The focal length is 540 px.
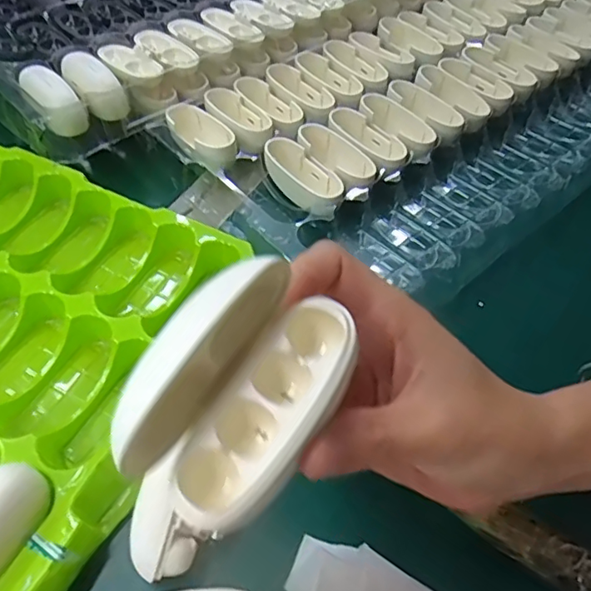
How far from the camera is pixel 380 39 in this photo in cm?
47.6

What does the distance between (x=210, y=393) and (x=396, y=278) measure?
0.211m

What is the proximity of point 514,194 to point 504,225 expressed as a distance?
0.123 ft

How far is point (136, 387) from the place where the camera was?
137mm

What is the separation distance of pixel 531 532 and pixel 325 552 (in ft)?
0.295

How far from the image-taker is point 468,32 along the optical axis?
494 mm

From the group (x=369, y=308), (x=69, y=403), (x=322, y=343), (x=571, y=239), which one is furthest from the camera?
(x=571, y=239)

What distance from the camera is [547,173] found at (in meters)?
0.405

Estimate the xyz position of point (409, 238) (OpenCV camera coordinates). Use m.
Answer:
(0.076, -0.038, 0.360)

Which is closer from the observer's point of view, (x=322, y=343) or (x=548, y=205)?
(x=322, y=343)

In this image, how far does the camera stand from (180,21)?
0.443 meters

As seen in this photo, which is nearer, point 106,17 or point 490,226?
point 490,226

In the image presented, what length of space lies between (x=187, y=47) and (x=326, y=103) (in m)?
0.115

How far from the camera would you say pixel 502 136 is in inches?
17.11

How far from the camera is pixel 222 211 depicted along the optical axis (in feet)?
1.208

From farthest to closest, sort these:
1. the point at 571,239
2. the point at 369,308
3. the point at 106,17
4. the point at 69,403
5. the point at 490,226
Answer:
the point at 106,17 → the point at 571,239 → the point at 490,226 → the point at 69,403 → the point at 369,308

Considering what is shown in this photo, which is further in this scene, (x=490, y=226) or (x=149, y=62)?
(x=149, y=62)

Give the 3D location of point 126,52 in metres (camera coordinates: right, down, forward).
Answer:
(-0.129, -0.186, 0.414)

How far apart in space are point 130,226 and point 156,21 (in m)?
0.197

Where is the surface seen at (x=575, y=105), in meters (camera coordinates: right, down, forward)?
(0.238, -0.162, 0.459)

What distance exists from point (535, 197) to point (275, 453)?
31.9cm

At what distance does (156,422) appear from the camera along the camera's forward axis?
0.140m

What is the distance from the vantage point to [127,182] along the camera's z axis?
46.3 centimetres
